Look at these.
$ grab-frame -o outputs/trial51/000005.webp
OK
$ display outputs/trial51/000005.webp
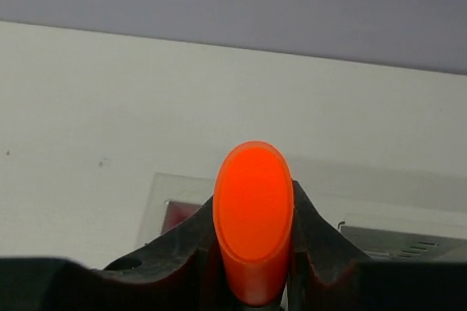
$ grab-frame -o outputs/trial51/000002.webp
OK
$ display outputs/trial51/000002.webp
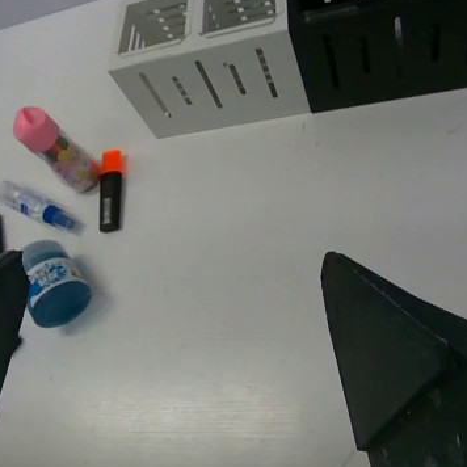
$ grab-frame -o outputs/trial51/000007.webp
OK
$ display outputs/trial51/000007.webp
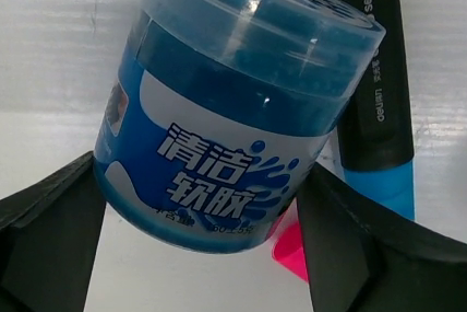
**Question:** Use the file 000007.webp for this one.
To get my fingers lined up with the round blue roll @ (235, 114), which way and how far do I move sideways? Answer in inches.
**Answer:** Right: 0.4 inches.

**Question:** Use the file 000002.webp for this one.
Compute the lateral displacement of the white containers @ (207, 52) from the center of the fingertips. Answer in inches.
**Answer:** Right: 0.7 inches.

